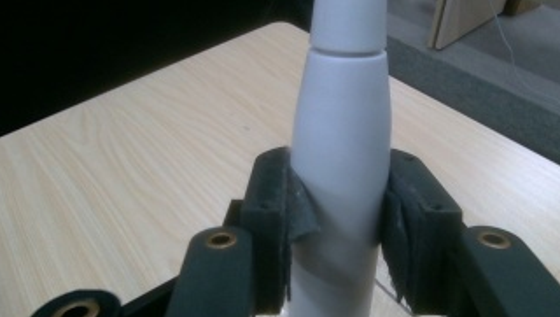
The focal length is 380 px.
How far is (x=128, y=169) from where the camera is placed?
16.47 inches

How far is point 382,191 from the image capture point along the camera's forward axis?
0.295 ft

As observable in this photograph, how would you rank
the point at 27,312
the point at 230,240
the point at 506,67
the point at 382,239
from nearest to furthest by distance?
the point at 230,240, the point at 382,239, the point at 27,312, the point at 506,67

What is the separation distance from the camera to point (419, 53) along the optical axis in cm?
180.4

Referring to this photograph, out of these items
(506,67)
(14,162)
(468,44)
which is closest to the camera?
(14,162)

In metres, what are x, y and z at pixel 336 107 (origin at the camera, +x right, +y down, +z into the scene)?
(0.012, -0.011, 0.081)

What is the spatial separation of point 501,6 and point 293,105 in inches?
78.66

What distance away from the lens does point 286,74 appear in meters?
0.53

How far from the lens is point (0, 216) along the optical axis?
384 millimetres

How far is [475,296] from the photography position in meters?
0.06

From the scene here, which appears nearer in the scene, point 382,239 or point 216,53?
point 382,239

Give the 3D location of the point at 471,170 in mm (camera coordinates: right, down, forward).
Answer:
(201, 13, 389)

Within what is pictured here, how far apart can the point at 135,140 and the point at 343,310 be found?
0.40 m

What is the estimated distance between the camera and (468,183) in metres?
0.38

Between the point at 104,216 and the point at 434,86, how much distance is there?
1.57 metres

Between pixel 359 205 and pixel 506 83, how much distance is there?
1827 mm

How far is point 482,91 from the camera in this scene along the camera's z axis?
1.58 m

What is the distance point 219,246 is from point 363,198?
0.04 m

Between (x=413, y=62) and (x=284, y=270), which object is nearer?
(x=284, y=270)

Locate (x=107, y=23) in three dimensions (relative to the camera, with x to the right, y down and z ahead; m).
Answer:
(-0.399, -0.313, 0.895)

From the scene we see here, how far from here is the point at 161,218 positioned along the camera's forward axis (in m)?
0.37

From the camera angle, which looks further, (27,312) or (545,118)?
(545,118)

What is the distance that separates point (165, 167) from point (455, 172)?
1.011 ft
